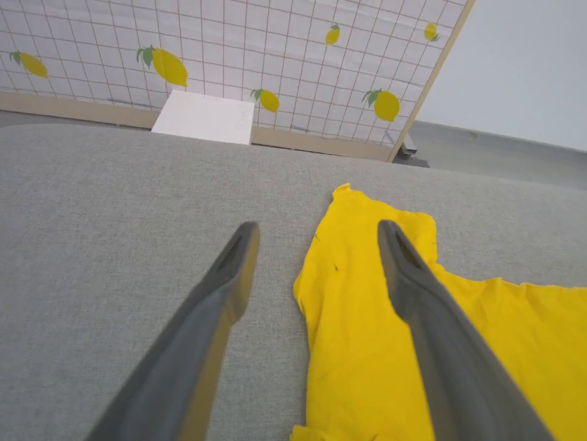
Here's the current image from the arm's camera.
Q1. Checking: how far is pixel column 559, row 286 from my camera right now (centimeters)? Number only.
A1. 29.5

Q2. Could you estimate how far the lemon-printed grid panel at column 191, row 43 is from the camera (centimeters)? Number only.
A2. 72.4

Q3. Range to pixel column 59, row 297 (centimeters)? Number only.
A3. 22.3

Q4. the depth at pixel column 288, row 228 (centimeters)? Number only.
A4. 29.8

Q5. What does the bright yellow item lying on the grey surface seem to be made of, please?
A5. It seems to be made of soft fabric.

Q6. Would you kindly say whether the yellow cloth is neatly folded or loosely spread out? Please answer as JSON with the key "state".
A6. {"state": "loosely spread out"}

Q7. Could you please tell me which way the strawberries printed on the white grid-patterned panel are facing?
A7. The fruits printed on that panel are actually lemons, not strawberries.

